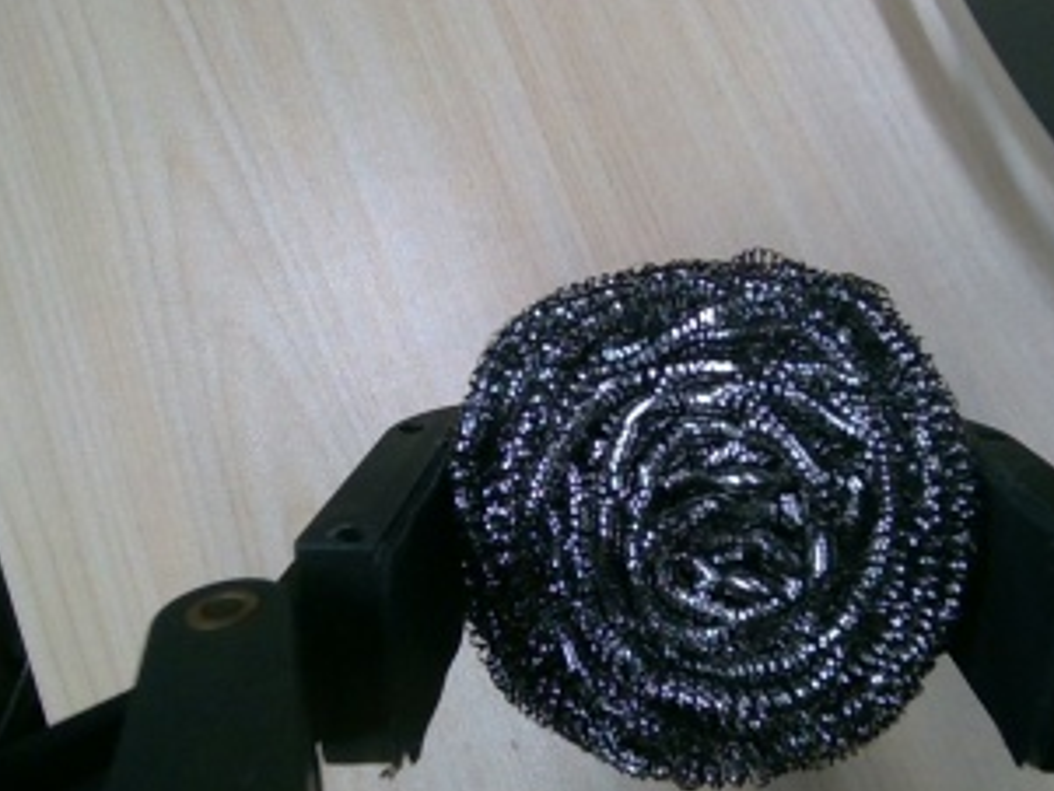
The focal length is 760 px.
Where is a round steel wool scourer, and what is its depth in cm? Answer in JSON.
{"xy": [712, 460], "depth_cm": 6.3}
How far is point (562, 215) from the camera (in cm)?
15.6
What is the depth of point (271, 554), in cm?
15.9
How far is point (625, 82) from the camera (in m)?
0.157
